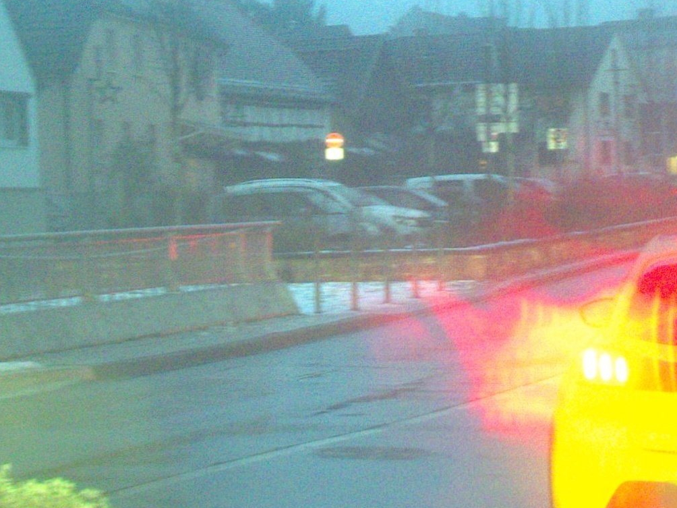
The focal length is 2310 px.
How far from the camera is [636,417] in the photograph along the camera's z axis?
846cm

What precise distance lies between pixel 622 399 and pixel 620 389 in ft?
0.14

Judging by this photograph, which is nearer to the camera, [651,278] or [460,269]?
[651,278]

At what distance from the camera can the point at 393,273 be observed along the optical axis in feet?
115

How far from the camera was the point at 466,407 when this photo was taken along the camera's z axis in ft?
54.3

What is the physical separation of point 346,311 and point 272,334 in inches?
210

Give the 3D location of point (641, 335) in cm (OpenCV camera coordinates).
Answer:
(114, 31, 870)

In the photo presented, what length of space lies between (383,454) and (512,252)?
70.0 ft

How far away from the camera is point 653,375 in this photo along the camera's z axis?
8.47 m

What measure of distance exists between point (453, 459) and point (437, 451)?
6.2 inches

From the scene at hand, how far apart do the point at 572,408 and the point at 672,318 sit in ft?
1.83

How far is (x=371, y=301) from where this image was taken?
2930 centimetres

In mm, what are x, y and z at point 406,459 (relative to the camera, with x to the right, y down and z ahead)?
(408, 1224, 13868)

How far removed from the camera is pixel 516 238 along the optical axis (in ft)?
121

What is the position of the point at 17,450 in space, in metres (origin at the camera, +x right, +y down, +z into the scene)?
(-1.17, 0.71, 8.43)

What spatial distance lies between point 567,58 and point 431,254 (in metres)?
14.2

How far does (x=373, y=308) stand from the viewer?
2943 centimetres

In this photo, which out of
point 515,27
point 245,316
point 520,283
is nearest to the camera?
point 245,316

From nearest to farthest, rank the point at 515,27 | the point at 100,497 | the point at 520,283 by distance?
1. the point at 100,497
2. the point at 520,283
3. the point at 515,27

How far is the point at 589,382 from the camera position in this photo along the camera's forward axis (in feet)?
28.2

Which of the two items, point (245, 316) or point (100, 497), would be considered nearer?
point (100, 497)

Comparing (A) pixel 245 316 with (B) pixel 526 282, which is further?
(B) pixel 526 282

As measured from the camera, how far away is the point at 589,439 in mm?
8531
